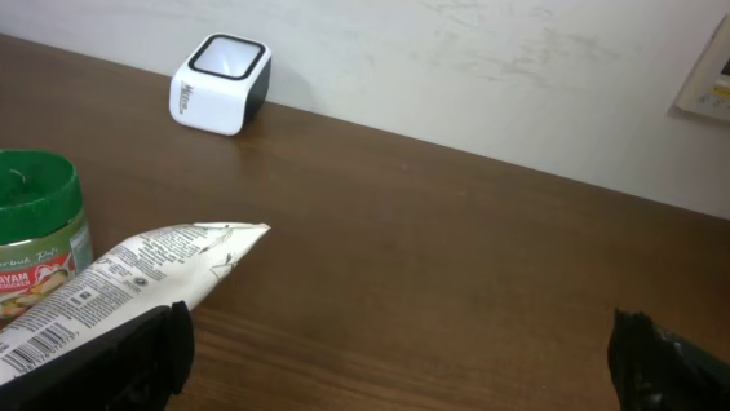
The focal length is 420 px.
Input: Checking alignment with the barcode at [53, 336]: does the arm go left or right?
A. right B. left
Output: B. left
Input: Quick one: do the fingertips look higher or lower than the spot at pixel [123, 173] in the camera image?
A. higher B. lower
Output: B. lower
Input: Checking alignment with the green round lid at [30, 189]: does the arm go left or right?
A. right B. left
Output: B. left
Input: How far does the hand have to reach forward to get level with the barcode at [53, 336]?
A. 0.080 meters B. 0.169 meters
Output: A. 0.080 meters
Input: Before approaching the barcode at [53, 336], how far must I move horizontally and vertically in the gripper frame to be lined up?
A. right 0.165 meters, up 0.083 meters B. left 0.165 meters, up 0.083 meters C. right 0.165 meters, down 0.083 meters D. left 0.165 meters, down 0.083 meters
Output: D. left 0.165 meters, down 0.083 meters
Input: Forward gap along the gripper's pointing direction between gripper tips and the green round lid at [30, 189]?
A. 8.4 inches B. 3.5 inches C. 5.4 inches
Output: C. 5.4 inches
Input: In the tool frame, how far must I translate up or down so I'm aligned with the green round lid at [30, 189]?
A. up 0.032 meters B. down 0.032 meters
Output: B. down 0.032 meters
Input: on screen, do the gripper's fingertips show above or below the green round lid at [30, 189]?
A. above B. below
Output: B. below
